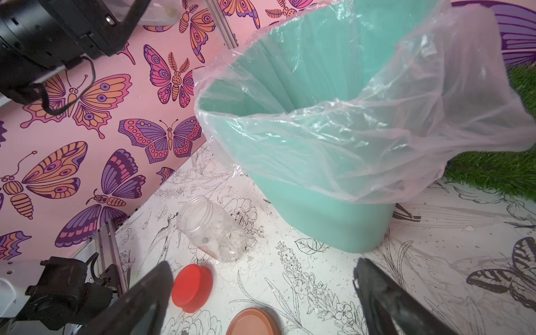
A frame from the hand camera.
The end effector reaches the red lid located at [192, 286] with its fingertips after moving 12.7 centimetres left, 24.3 centimetres down and 14.5 centimetres forward.
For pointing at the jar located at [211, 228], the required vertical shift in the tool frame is down.
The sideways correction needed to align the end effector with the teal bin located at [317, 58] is 8.2 centimetres right.
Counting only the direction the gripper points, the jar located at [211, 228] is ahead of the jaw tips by 16.2 centimetres.
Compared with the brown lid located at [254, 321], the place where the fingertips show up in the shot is higher.
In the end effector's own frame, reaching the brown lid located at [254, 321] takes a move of 1.4 centimetres left, 22.4 centimetres down and 8.6 centimetres forward.
